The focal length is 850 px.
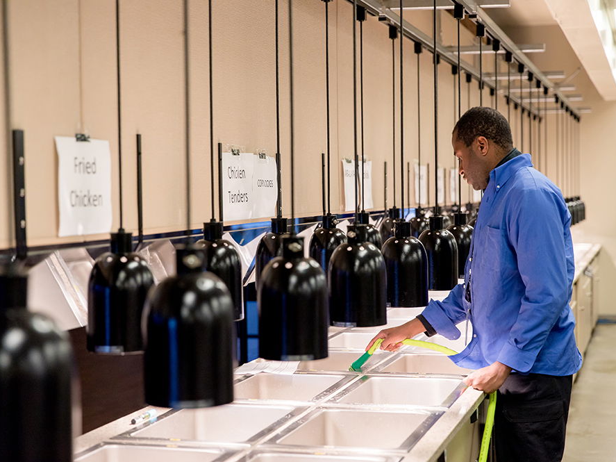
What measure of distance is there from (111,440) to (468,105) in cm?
399

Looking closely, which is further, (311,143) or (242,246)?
(311,143)

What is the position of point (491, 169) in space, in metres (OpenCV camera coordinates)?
(0.66, -0.22, 3.04)

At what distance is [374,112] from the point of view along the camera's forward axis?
439 cm

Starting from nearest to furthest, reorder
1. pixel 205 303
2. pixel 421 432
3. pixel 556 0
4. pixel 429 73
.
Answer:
pixel 205 303 → pixel 421 432 → pixel 556 0 → pixel 429 73

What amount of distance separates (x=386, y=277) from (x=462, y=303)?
4.66ft

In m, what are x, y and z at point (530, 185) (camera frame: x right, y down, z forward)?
(0.75, -0.15, 2.84)

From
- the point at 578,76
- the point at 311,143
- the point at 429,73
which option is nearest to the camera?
the point at 311,143

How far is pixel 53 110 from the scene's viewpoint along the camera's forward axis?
1.97 metres

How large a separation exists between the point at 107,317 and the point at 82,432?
5.19 feet

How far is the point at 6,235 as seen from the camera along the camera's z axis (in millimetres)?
1889

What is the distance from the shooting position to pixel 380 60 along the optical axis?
4.49 metres

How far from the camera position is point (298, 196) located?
134 inches

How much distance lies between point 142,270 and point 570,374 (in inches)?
79.9

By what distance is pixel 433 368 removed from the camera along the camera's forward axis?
12.5ft

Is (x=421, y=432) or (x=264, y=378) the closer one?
(x=421, y=432)

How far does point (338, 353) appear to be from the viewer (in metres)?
3.89

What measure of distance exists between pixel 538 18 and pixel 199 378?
7.62 m

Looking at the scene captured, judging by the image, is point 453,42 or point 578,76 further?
point 578,76

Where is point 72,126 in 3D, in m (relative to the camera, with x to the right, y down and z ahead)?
(-0.56, -0.25, 2.04)

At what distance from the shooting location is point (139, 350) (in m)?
1.44

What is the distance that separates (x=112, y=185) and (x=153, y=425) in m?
0.85

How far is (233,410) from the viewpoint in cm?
283
